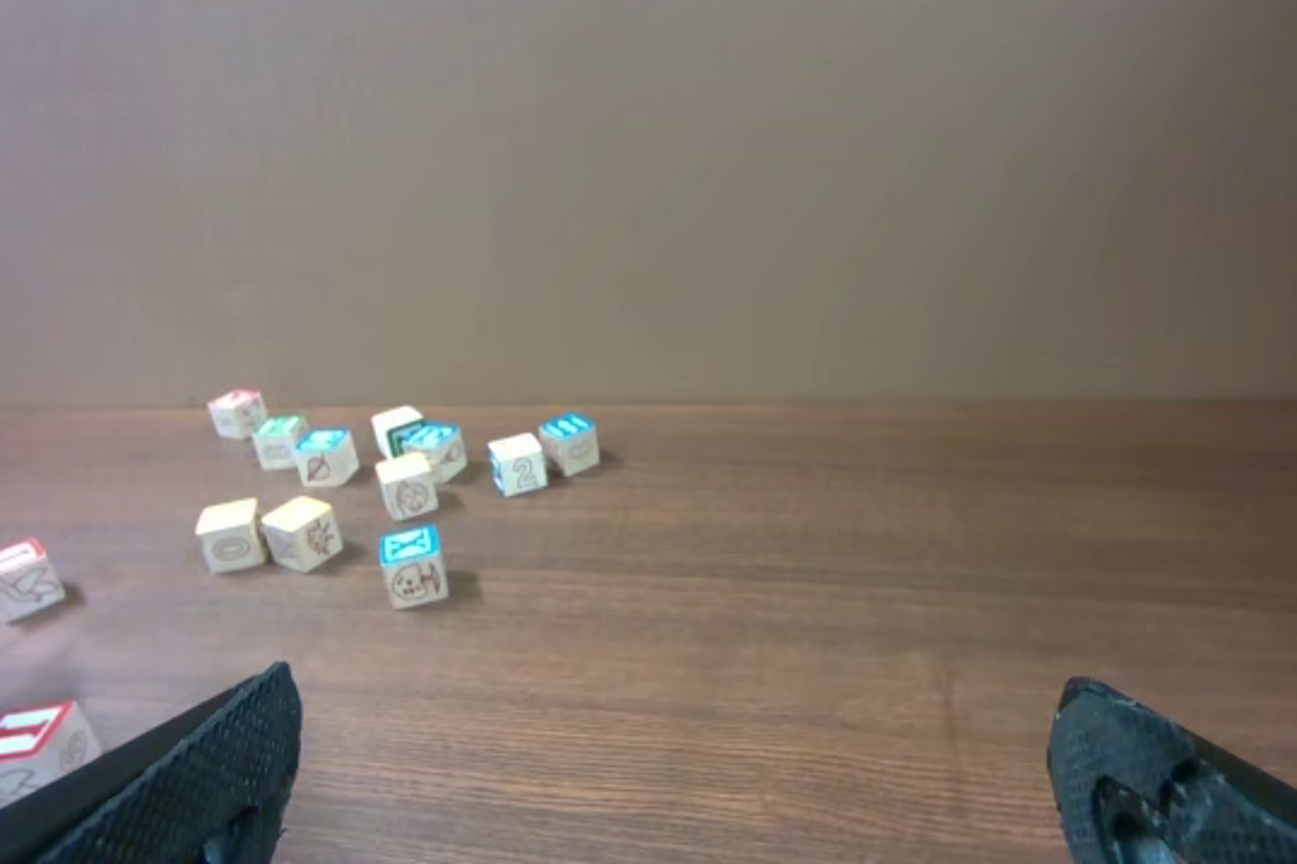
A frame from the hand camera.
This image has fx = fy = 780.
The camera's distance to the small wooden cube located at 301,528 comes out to 447 mm.
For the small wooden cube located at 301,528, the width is 38 mm.
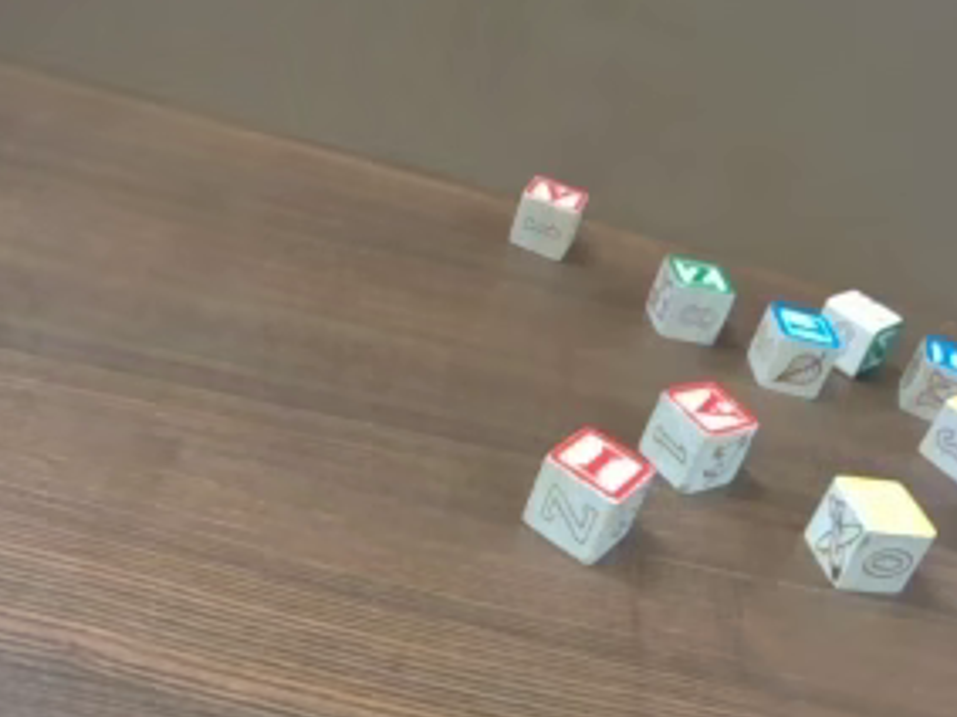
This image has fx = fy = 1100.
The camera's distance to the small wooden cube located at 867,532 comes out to 390 mm.
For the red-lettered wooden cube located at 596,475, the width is 38 mm.
